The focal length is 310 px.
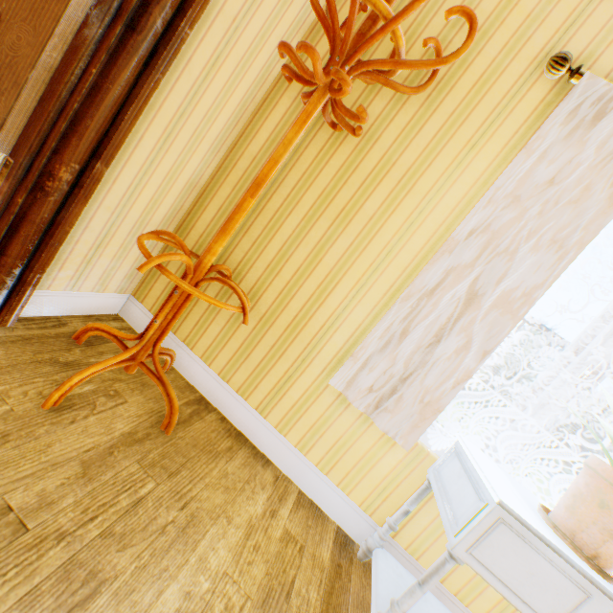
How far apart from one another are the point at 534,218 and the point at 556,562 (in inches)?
52.5

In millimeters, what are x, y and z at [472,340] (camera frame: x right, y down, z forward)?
(809, 166, 1492)

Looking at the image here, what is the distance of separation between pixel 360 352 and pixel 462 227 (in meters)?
0.80

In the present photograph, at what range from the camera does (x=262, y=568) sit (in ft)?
4.09

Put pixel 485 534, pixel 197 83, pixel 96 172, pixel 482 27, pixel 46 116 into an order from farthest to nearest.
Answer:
pixel 482 27, pixel 197 83, pixel 96 172, pixel 46 116, pixel 485 534

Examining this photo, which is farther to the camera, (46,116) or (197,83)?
(197,83)

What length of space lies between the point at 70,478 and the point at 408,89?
2117mm

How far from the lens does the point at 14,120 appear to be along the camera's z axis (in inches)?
43.9

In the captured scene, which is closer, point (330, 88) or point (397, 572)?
point (330, 88)

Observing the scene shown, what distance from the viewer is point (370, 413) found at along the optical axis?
1631 millimetres

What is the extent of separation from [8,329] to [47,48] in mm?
1160

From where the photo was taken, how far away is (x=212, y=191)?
1935 mm

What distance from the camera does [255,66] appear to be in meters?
1.67

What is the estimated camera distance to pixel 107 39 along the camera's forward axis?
1.11m

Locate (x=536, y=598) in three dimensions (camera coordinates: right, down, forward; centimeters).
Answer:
(74, 94, 99)

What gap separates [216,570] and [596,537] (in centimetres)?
133

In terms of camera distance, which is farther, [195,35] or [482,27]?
[482,27]

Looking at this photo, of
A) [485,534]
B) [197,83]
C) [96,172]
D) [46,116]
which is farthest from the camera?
[197,83]

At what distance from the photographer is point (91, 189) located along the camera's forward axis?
1312 millimetres

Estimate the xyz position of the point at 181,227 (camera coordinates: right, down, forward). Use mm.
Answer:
(-810, -512, 1985)

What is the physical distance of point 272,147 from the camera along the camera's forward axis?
1.84 meters

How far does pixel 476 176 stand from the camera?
1.59m

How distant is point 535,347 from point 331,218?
71.4 meters
